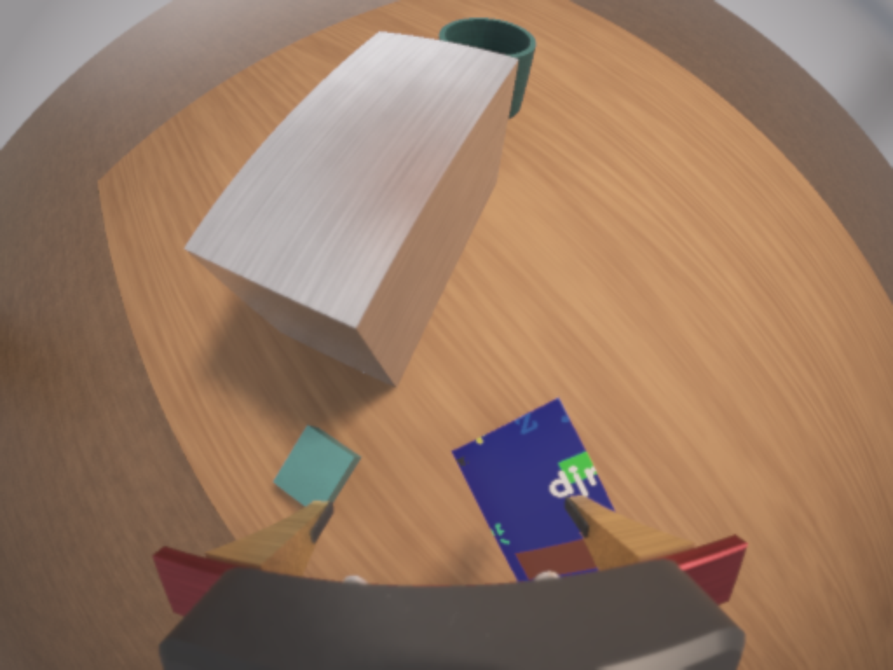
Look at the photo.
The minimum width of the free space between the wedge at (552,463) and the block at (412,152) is 0.042 m.
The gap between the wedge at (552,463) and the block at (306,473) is 0.045 m.
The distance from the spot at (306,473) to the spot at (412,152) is 0.145 m.
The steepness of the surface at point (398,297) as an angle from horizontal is 90°.
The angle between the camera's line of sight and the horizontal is 72°.
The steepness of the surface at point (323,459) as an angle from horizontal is 0°.
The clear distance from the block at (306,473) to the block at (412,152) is 0.037 m.
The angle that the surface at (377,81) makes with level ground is 0°.
